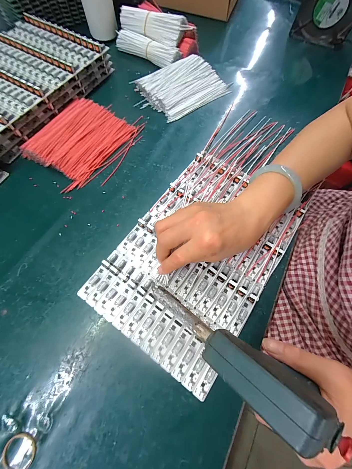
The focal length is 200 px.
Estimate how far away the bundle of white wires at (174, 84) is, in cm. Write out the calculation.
Endpoints: (142, 107), (215, 71)
Real size ≈ 16.3 cm
Size in the image = √((215 − 142)² + (107 − 71)²) = 81 px
Depth = focal length × real size / size in the image = 200 × 16.3 / 81 = 40.2 cm
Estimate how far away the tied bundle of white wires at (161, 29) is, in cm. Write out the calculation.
Endpoints: (119, 17), (192, 29)
Real size ≈ 15.6 cm
Size in the image = √((192 − 119)² + (29 − 17)²) = 74 px
Depth = focal length × real size / size in the image = 200 × 15.6 / 74 = 42.2 cm
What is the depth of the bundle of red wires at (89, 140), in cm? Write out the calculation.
Endpoints: (126, 121), (61, 191)
Real size ≈ 16.4 cm
Size in the image = √((126 − 61)² + (191 − 121)²) = 96 px
Depth = focal length × real size / size in the image = 200 × 16.4 / 96 = 34.2 cm
